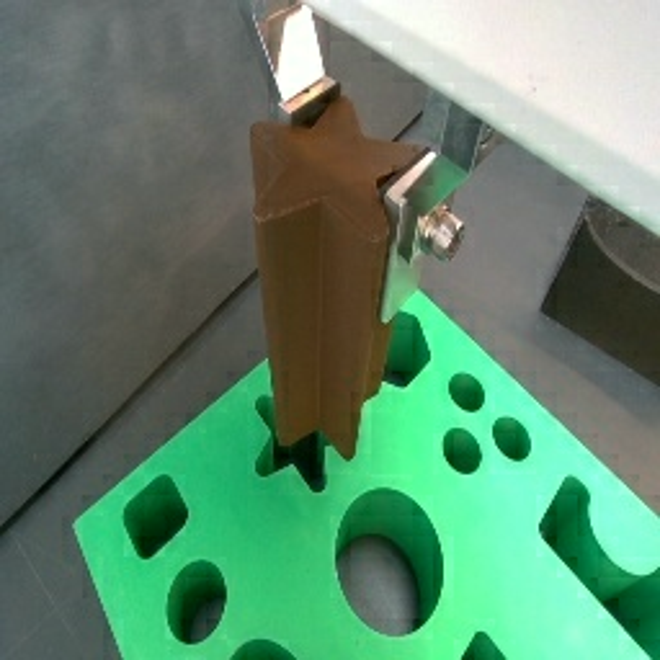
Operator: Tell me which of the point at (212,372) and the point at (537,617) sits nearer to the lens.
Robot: The point at (537,617)
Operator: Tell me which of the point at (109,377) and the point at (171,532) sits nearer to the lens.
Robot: The point at (171,532)
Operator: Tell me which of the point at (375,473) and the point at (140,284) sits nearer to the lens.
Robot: The point at (375,473)
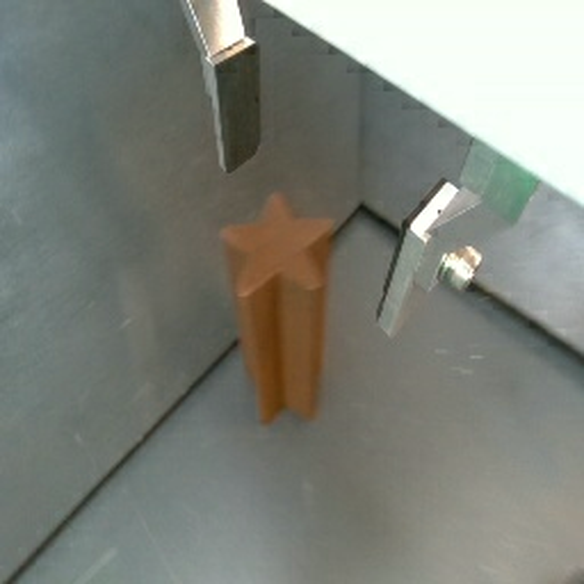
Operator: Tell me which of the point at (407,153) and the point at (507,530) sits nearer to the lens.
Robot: The point at (507,530)
